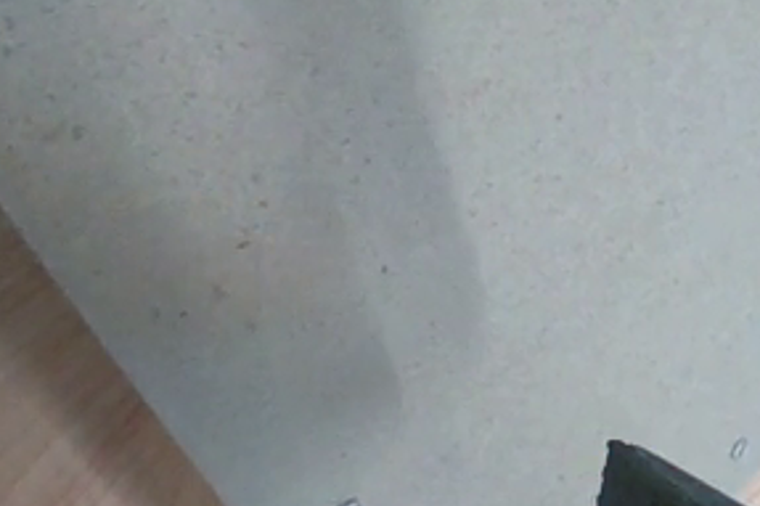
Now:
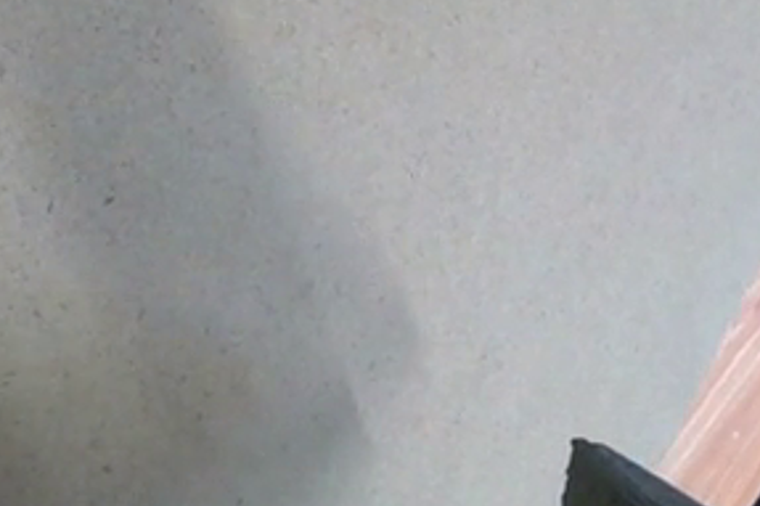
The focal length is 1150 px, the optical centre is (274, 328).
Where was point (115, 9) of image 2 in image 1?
out of view
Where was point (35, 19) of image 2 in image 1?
out of view
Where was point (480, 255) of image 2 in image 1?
[682, 132]
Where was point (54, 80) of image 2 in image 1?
out of view
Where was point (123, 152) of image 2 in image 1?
out of view
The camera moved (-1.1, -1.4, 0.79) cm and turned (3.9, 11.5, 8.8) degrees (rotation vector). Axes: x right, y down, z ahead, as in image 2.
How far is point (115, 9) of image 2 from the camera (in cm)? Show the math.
Same point in image 1: out of view, so can't triangulate
Depth ≈ 12.2 cm
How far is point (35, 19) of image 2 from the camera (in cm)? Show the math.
Same point in image 1: out of view, so can't triangulate
Depth ≈ 11.4 cm
